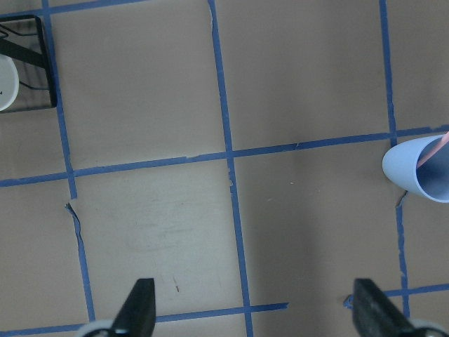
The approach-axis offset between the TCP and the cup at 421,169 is 31 centimeters.
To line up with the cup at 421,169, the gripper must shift right.
